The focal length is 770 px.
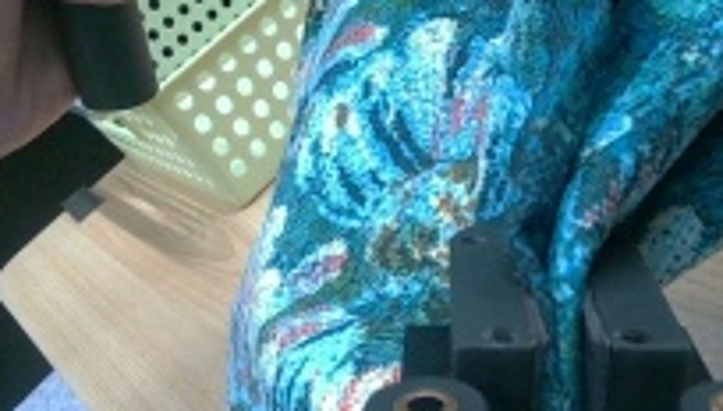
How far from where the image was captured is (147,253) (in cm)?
46.1

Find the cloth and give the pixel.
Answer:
(554, 242)

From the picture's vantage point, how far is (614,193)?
9.3 cm

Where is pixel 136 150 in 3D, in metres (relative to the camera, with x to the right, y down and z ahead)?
(-0.140, -0.034, 0.515)

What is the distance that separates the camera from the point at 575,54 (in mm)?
98

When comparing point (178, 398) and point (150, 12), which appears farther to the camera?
point (150, 12)

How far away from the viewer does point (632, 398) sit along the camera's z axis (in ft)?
0.255

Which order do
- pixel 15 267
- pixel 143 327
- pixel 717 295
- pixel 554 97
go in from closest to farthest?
pixel 554 97, pixel 717 295, pixel 143 327, pixel 15 267

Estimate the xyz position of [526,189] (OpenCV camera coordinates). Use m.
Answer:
(0.022, -0.002, 0.101)

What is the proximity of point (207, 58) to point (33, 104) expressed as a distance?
153 mm

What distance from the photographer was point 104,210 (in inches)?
21.11

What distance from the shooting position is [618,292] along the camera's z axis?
0.291ft

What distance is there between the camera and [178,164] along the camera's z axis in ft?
1.490

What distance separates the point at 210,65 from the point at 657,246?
0.313m

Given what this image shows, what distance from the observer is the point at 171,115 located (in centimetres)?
39.8

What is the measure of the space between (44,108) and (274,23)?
7.06 inches

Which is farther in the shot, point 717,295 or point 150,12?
point 150,12

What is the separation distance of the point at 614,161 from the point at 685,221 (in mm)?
41
